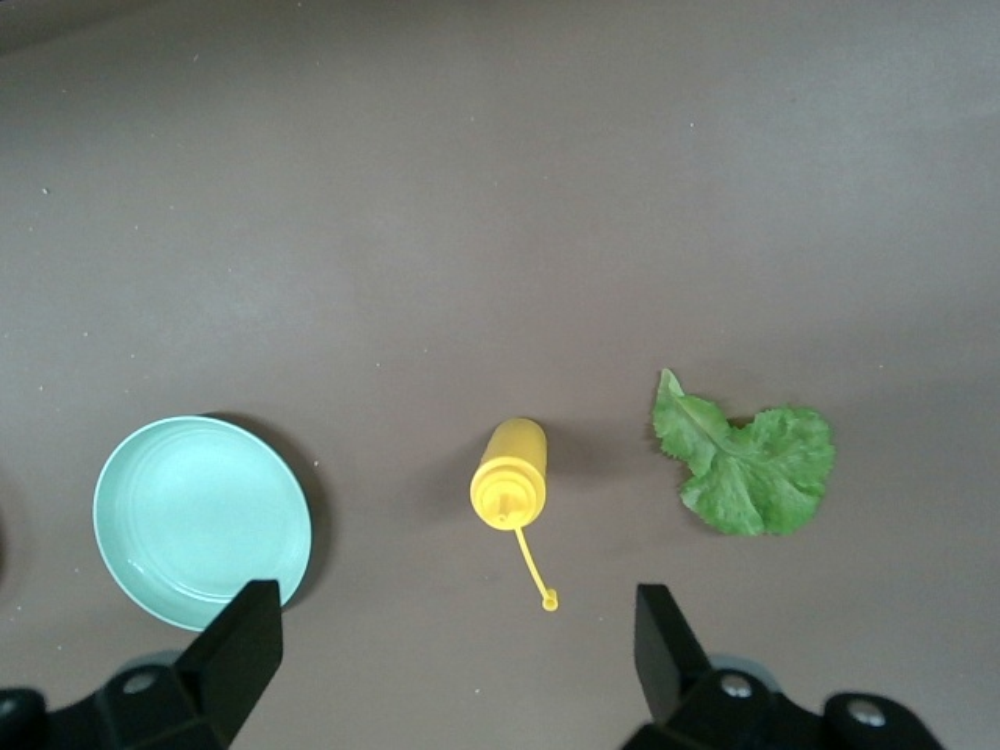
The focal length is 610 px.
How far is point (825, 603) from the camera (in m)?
0.516
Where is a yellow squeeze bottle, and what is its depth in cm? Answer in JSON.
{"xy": [508, 483], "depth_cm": 36.6}
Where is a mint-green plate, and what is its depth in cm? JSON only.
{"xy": [199, 507], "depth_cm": 54.4}
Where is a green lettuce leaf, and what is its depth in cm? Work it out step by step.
Pixel: (758, 475)
Endpoints: (661, 441), (823, 486)
Size in pixels = √((823 - 661)² + (486 - 441)²) = 168 px
True size ≈ 14.0 cm
Distance = focal length · true size / size in pixels = 610 · 14.0 / 168 = 50.8 cm
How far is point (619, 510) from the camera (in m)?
0.519
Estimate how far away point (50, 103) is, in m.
0.510
